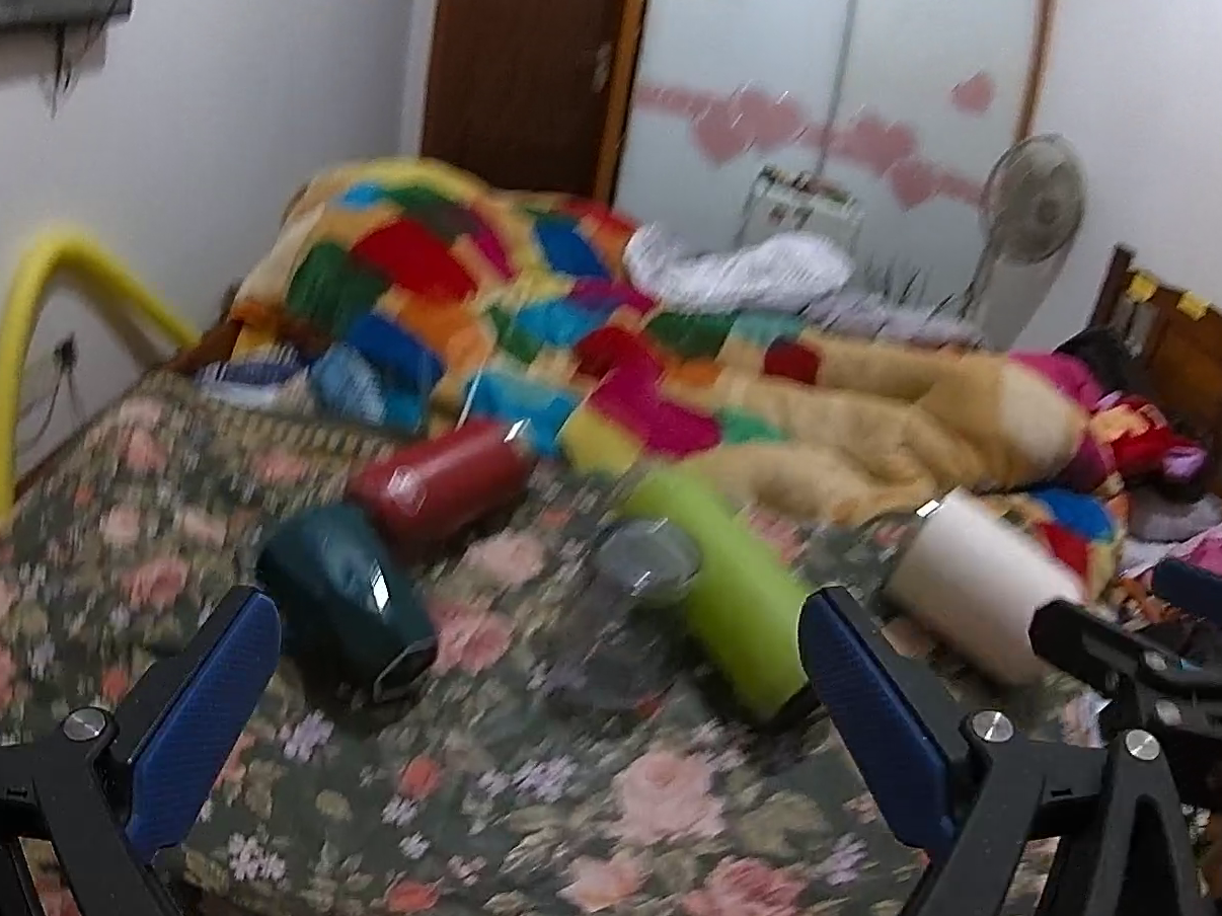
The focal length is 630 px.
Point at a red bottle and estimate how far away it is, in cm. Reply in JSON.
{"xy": [428, 491], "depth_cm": 36.4}
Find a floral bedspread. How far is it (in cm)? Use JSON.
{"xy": [507, 881], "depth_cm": 22.1}
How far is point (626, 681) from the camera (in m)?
0.300
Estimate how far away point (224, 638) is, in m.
0.087
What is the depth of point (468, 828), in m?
0.242
